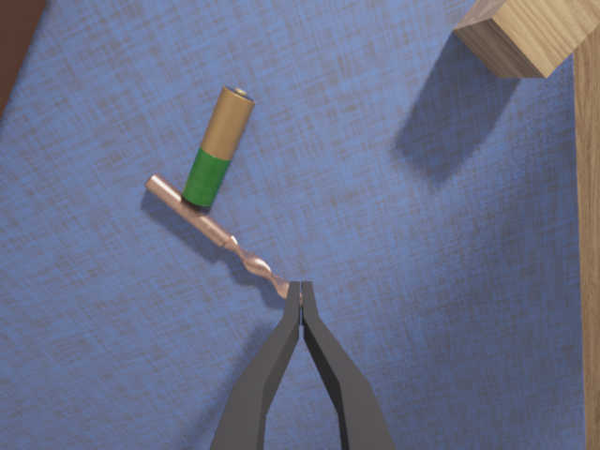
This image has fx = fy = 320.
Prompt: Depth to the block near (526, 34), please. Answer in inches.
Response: I'd say 4.0 inches.

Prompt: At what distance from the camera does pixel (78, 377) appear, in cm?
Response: It's 20.4 centimeters away.

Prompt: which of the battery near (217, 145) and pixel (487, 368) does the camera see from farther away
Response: Pixel (487, 368) is more distant.

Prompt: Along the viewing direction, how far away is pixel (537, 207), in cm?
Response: That's 15.8 centimeters.

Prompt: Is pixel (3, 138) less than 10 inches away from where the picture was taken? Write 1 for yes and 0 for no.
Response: 1

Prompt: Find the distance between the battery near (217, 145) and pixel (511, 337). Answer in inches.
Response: 7.9 inches

